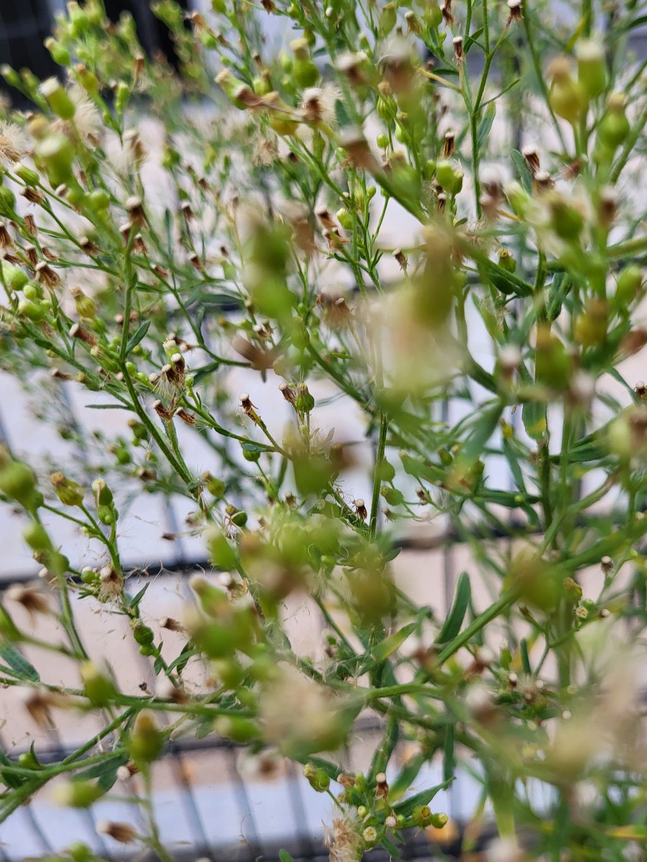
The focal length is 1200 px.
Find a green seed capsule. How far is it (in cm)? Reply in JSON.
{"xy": [591, 67], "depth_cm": 12.9}
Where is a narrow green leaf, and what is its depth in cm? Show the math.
Location: (456, 610)
Endpoints: (443, 643), (469, 575)
Apparent span = sqrt((469 - 443)^2 + (643 - 575)^2) = 73 px
Physical span: about 1.1 cm
Distance from the camera = focal length * physical span / apparent span = 1200 * 1.1 / 73 = 18.1 cm
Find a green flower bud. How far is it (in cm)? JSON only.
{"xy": [566, 92], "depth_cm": 13.1}
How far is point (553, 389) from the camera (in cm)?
12.7
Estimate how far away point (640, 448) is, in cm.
13.3
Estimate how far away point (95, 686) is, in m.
0.136
